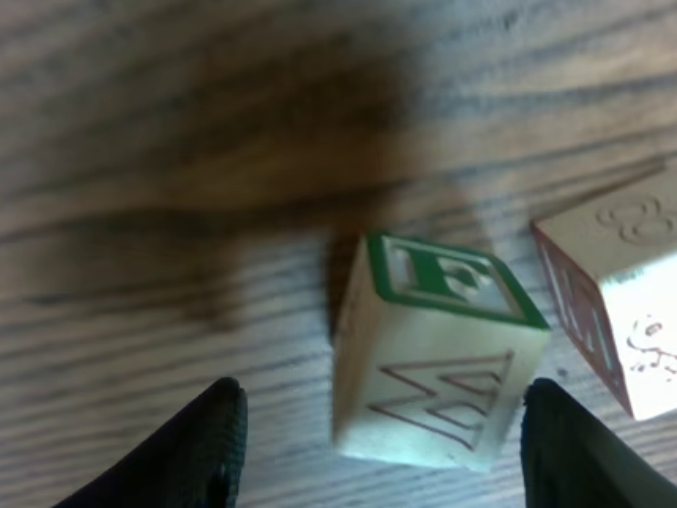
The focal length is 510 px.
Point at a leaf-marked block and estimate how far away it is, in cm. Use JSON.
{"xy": [441, 339], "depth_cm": 8.0}
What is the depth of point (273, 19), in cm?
8.9
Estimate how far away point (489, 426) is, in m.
0.086
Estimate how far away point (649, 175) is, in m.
0.105
